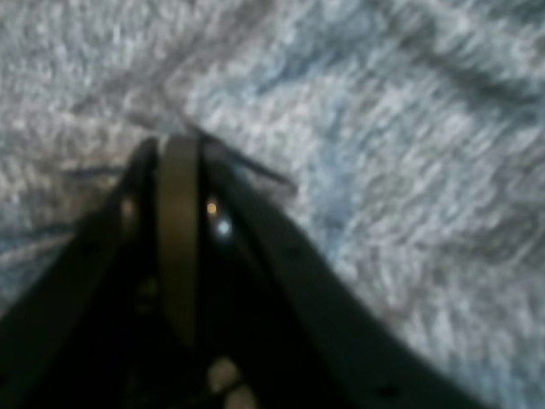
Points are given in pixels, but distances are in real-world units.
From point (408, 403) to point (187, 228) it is 5.1 centimeters.
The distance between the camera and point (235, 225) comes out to 8.9 centimeters.
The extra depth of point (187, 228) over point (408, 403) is 3.7 centimeters.
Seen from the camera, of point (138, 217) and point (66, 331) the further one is point (138, 217).
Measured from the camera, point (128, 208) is 8.8 centimeters away.
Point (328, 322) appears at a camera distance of 6.9 centimeters.
